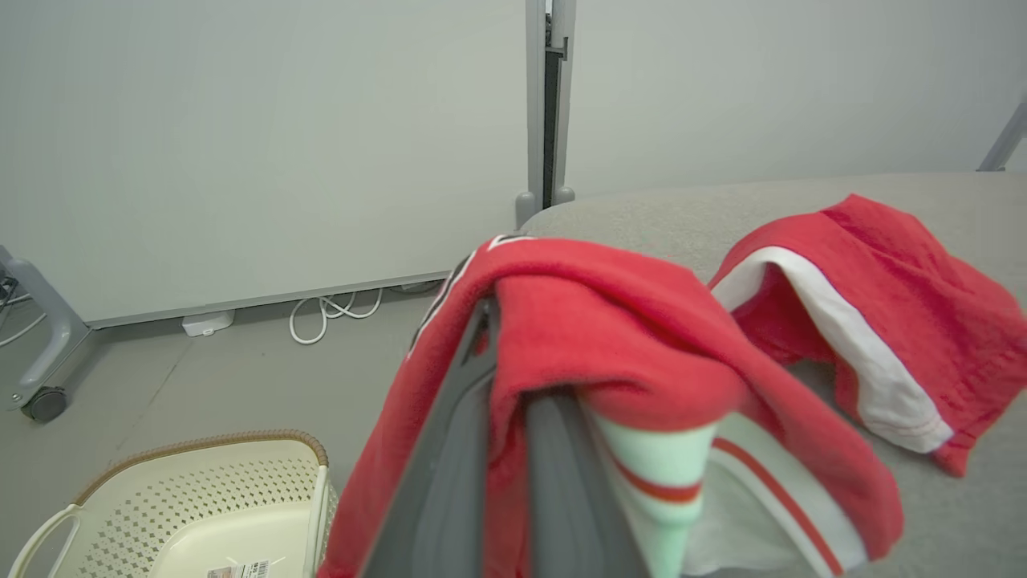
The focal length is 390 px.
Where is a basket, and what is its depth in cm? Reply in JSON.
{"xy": [212, 506], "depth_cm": 50.9}
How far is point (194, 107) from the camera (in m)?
0.582
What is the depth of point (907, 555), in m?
0.175
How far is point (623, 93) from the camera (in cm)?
68.2
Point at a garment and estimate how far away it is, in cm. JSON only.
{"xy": [846, 291], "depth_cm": 20.0}
